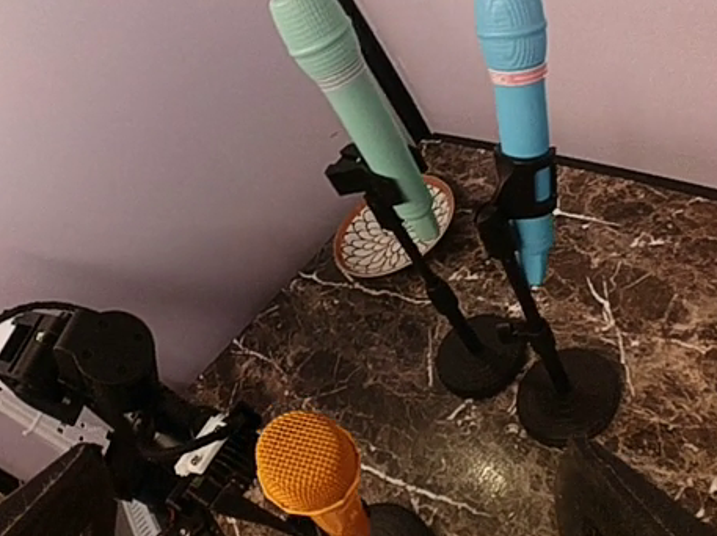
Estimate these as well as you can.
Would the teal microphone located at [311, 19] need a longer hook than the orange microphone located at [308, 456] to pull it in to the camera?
yes
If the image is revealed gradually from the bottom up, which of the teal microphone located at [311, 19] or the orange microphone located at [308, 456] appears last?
the teal microphone
